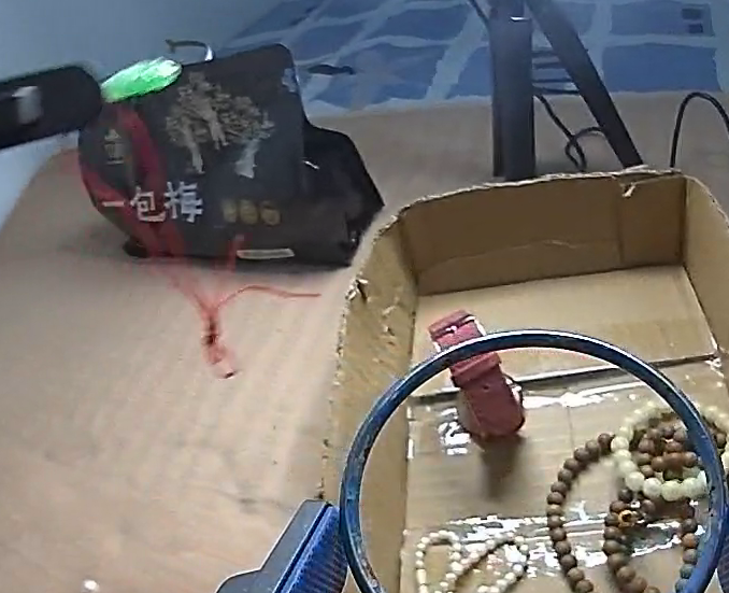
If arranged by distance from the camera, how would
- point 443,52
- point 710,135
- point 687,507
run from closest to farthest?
point 687,507
point 710,135
point 443,52

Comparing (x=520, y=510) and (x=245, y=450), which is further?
(x=245, y=450)

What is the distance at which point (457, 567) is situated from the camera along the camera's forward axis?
240mm

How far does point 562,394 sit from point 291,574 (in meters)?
0.226

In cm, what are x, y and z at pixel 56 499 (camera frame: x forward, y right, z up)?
(35.6, -19.2, -11.5)

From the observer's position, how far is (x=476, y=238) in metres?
0.354

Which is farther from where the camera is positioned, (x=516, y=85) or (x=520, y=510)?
(x=516, y=85)

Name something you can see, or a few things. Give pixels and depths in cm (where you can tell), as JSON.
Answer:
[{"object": "blue bangle", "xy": [533, 508]}, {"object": "red watch", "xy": [482, 386], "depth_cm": 25.4}]

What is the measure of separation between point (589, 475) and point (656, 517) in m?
0.037

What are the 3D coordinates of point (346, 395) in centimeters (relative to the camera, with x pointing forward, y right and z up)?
(26.6, -0.8, -3.9)

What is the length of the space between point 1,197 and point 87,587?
53.6 centimetres

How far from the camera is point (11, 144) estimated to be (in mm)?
150

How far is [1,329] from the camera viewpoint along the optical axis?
1.700 feet

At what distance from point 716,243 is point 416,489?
179 millimetres

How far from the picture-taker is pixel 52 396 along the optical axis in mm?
428

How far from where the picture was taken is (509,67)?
0.326 meters

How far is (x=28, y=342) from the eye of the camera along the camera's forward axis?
488 mm

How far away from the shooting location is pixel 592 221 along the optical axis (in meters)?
0.334
